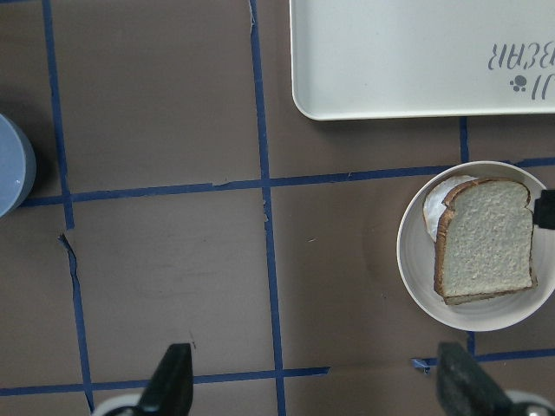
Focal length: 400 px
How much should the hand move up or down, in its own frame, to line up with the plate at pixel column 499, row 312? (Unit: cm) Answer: 10.3 cm down
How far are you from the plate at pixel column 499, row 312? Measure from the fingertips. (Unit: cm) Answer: about 41.5 cm
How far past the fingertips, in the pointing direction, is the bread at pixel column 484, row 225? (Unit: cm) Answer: about 28.6 cm
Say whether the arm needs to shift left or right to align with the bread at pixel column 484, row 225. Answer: right
